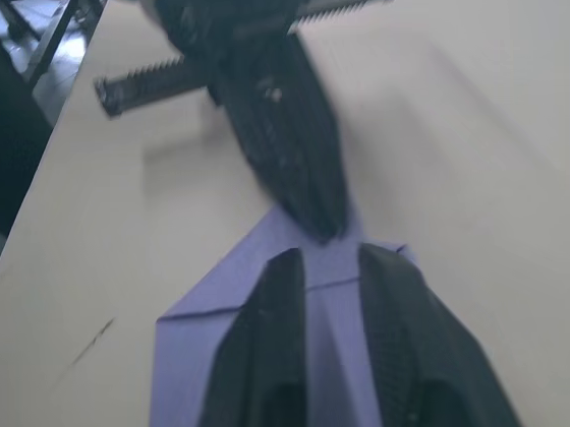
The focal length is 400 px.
Which object, point (x=404, y=290) or the sheet located at (x=181, y=382), has more distance to the camera?
Answer:
sheet located at (x=181, y=382)
Let me know the depth of point (x=335, y=1). In inches, please. A rough figure will do.
Answer:
5
what is distance of point (x=86, y=386) to the camera
In inches, please. A rough figure will do.
Answer:
4
How far is point (x=335, y=1) away from point (x=145, y=357) (inches)? A rough figure will do.
Answer:
5
Point (x=165, y=282) — depth (inches)? A rough figure will do.
Answer:
5
I'd like the distance from the camera to point (x=145, y=357). In inches, please. A rough figure will do.
Answer:
5
